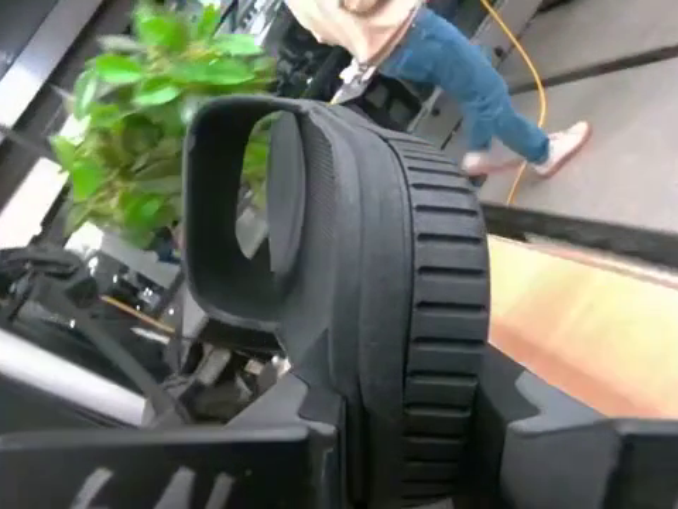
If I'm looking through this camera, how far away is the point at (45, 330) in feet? 11.5 ft
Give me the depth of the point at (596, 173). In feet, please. 5.6 ft
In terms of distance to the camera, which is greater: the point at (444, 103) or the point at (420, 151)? the point at (444, 103)
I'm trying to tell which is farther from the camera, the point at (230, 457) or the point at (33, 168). the point at (33, 168)
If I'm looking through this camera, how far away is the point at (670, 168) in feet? 4.7 ft
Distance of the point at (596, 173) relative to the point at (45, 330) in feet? 12.5 ft
